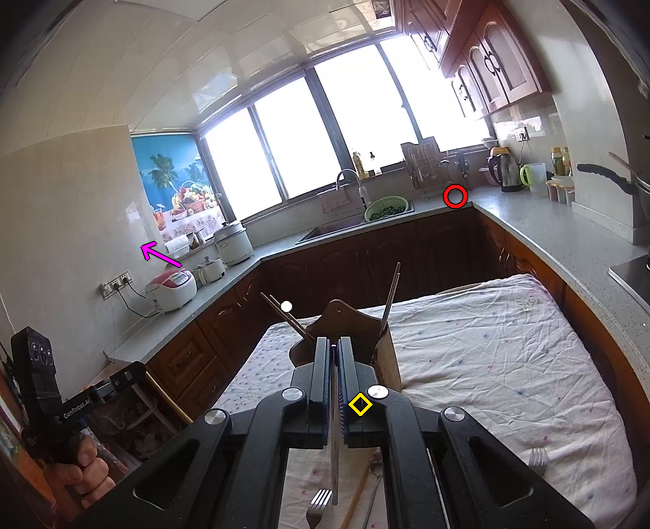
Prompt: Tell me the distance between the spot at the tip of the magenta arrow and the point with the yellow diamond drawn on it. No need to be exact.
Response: Straight line: 1.9 metres.

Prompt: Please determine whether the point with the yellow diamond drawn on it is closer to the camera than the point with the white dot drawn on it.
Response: Yes.

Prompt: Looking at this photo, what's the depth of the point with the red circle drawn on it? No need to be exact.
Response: 1.4 metres.

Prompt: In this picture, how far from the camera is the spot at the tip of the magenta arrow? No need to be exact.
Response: Roughly 1.4 metres.

